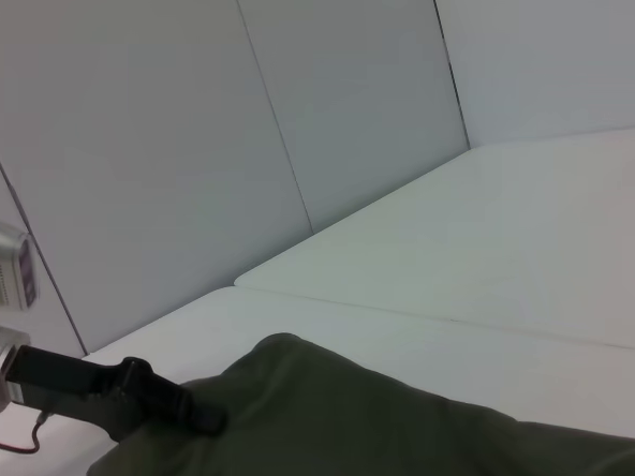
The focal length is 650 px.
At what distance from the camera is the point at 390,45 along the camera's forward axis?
112.9 centimetres

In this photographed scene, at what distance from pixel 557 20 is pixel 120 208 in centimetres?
72.4

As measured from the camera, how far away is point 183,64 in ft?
2.964

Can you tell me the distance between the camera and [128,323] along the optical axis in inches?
34.42

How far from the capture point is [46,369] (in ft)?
1.650

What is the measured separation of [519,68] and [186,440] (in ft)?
2.838

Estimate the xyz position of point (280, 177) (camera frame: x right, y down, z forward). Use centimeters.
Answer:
(-5.8, -9.5, 101.0)

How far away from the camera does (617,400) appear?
16.10 inches

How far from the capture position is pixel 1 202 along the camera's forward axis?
2.551 feet

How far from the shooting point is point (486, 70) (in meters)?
1.160

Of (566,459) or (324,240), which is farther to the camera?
(324,240)

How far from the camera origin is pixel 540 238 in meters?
0.709

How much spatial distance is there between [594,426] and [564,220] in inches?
15.28

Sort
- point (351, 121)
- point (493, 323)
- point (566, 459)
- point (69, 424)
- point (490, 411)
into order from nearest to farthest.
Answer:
point (566, 459) → point (490, 411) → point (493, 323) → point (69, 424) → point (351, 121)

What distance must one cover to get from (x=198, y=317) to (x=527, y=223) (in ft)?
1.385

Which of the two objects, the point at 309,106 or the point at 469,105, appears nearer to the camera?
the point at 309,106

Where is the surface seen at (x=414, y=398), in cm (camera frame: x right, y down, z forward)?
(7.2, 11.9, 48.2)

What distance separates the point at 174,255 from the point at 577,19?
0.705 metres

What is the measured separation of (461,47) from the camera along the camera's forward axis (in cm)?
117.6

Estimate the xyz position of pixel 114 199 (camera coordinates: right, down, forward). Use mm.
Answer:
(-266, -50, 856)

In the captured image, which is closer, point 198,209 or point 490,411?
point 490,411

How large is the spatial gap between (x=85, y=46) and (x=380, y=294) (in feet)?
1.590

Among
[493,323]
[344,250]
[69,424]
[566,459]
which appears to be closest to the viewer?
[566,459]
